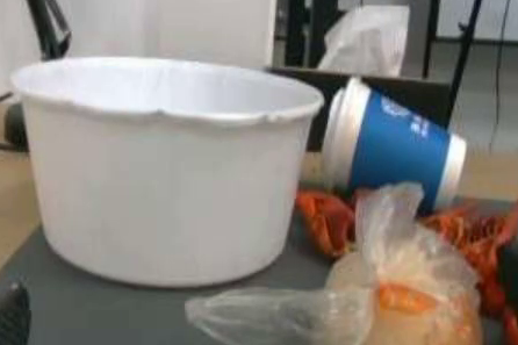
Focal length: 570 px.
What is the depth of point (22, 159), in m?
0.607
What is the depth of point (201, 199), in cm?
35.4
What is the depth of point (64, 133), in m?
0.353
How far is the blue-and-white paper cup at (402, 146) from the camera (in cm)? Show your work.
Real size ≈ 12.7 cm
Opposite edges: (326, 129), (463, 160)
Apparent size = √((463 - 326)² + (160 - 129)²) = 140 px
Distance = focal length × real size / apparent size = 570 × 12.7 / 140 = 51.7 cm
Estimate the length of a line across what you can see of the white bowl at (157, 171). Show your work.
Real size ≈ 18.3 cm
Opposite edges: (32, 163), (298, 182)
Apparent size = √((298 - 32)² + (182 - 163)²) = 267 px
